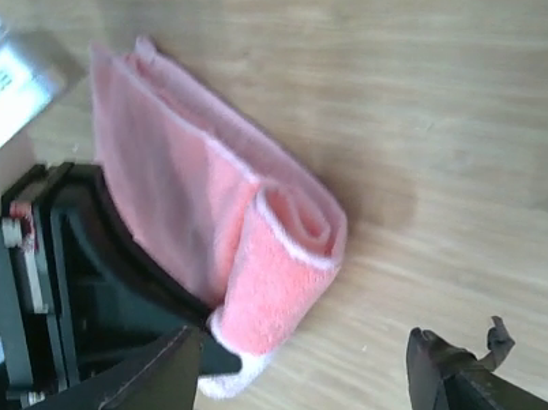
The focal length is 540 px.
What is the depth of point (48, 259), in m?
0.22
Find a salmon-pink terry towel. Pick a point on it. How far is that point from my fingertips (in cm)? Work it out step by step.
Where the fingertips would meet: at (301, 335), depth ≈ 14.9 cm
Salmon-pink terry towel: at (222, 209), depth ≈ 25.6 cm
Ahead = object depth - fingertip depth = 25.6 - 14.9 = 10.7 cm
Right of the fingertips ≈ -4.0 cm
Down from the fingertips ≈ -4.7 cm
Straight-line distance = √(ahead² + right² + down²) = √(10.7² + (-4.0)² + (-4.7)²) = 12.4 cm
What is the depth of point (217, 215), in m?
0.26
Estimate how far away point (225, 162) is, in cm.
24.6
